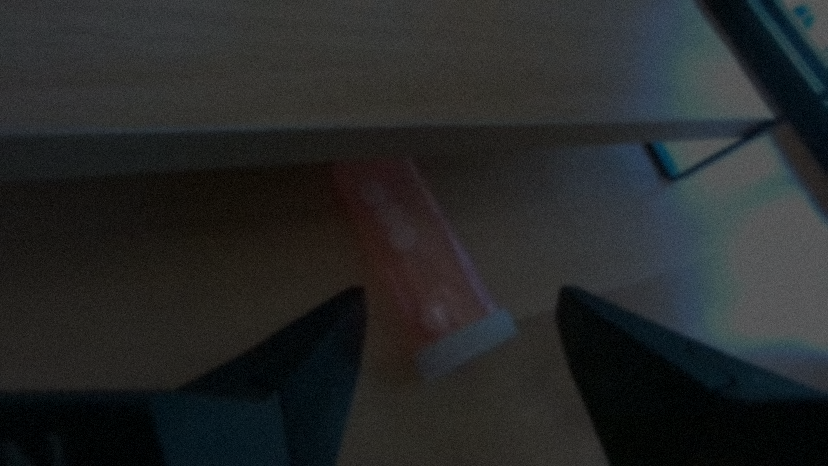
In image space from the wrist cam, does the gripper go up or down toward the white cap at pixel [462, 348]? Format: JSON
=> {"estimate": "down"}
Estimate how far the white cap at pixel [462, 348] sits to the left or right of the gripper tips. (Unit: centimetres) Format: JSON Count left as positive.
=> {"left_cm": -0.3}
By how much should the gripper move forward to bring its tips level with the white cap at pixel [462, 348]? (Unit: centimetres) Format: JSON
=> {"estimate_cm": 0.5}
